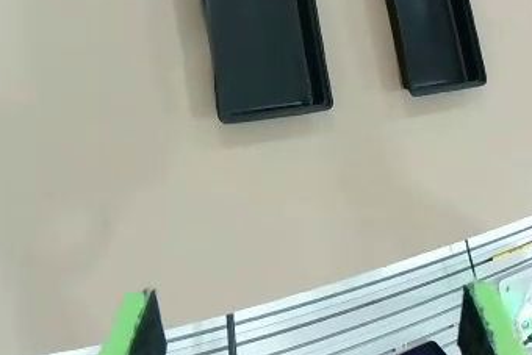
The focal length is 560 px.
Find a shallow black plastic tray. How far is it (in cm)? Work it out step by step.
Location: (268, 53)
Opposite edges: (210, 40), (317, 26)
Span in the image = √((317 − 210)² + (40 − 26)²) = 108 px
Real span ≈ 12.7 cm
Distance = focal length × real span / span in the image = 560 × 12.7 / 108 = 65.9 cm
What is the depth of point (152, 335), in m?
0.13
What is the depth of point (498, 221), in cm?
79.0
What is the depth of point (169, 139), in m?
0.59
